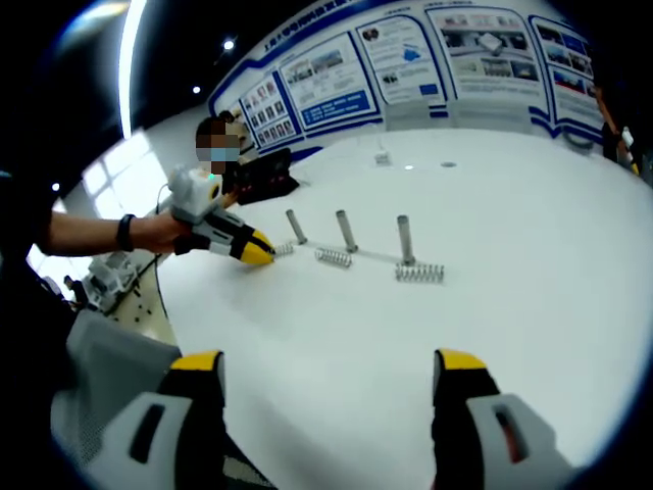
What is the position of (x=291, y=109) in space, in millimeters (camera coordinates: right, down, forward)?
(-536, -1991, 2468)

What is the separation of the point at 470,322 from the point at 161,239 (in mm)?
393

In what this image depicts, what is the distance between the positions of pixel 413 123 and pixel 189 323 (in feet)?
6.71

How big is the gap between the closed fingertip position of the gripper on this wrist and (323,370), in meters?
0.06

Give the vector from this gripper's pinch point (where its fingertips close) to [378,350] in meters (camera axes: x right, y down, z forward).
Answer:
(0.036, 0.020, 0.038)

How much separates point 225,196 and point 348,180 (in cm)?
51.0

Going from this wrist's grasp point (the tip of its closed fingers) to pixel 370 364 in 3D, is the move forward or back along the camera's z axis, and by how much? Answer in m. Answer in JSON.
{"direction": "forward", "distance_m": 0.029}

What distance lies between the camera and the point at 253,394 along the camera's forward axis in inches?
6.23

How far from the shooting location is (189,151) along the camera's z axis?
332.4 cm

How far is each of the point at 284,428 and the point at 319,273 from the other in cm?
18.4

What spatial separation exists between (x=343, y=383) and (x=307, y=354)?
0.05m

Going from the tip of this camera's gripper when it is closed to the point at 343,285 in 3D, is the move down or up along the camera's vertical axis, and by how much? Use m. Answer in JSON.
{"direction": "up", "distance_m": 0.025}

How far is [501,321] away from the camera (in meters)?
0.13

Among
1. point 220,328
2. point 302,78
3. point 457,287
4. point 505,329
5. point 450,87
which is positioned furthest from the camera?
point 302,78

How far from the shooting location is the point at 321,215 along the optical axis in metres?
0.40

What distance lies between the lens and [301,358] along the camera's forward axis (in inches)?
7.05

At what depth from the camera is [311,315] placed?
0.22m

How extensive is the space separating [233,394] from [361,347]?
0.14 metres

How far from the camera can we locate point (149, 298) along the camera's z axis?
2.13m

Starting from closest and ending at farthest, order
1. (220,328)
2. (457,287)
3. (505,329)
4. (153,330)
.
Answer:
1. (505,329)
2. (457,287)
3. (220,328)
4. (153,330)

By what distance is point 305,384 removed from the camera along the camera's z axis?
0.515 feet

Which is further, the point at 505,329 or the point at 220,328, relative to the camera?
the point at 220,328

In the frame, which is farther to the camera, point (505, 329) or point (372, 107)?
point (372, 107)

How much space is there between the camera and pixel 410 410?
11.3cm

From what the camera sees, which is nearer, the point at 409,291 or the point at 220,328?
the point at 409,291

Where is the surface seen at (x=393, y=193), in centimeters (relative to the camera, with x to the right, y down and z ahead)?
(11.9, -11.2, 38.0)

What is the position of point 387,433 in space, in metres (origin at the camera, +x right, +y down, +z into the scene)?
(0.040, 0.125, 0.105)
